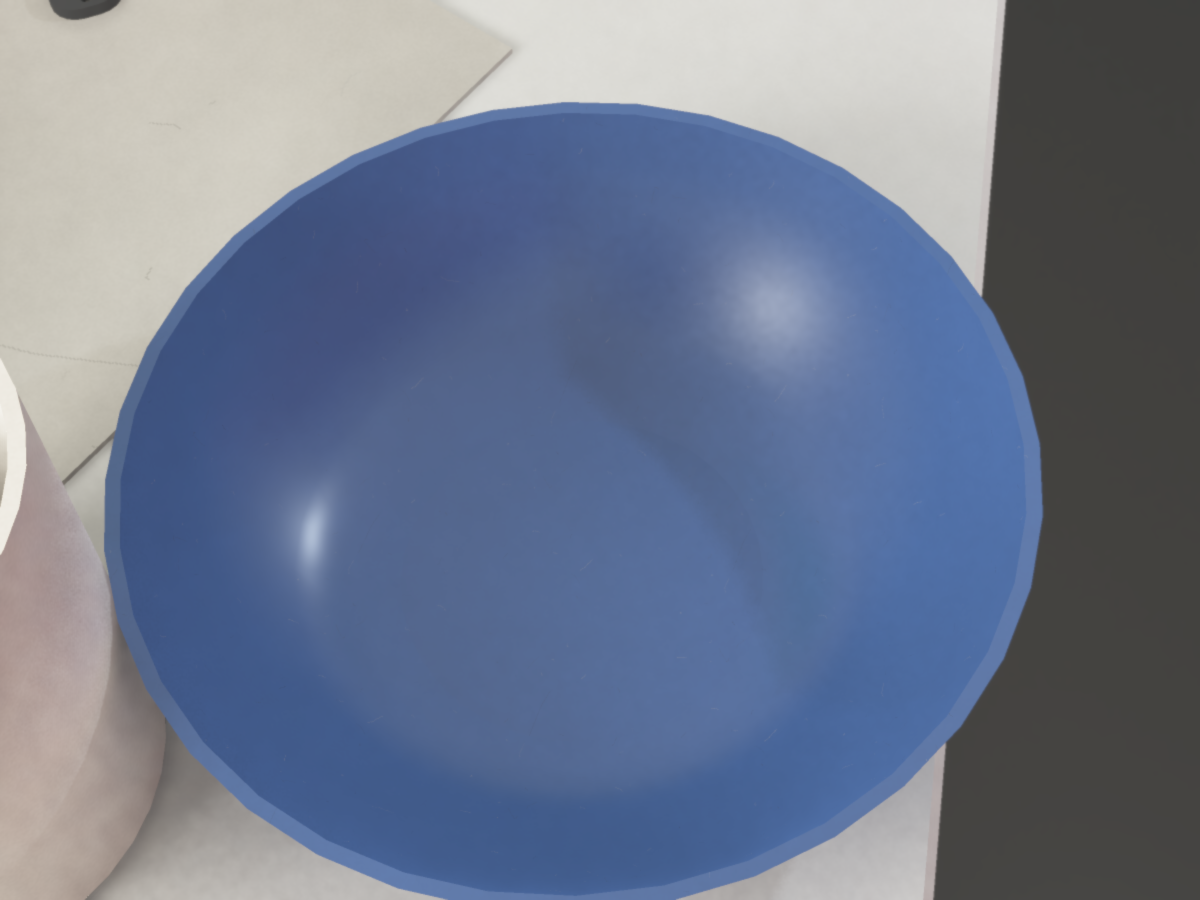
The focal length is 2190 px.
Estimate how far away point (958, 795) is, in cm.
106.6
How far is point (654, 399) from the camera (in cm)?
47.5
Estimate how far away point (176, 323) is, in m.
0.436
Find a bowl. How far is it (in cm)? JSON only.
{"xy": [573, 505], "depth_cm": 46.3}
